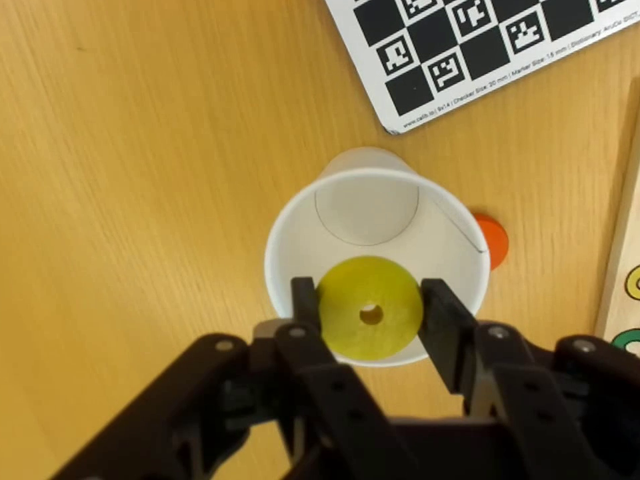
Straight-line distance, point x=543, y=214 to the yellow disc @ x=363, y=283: 18 cm.
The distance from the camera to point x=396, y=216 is 29 cm.
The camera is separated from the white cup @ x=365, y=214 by 29 cm.
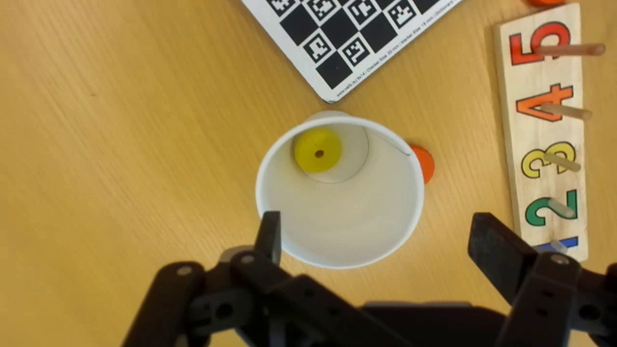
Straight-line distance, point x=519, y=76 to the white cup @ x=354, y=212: 16 cm.
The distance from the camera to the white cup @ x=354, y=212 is 24 cm.
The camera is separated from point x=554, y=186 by 29 cm.
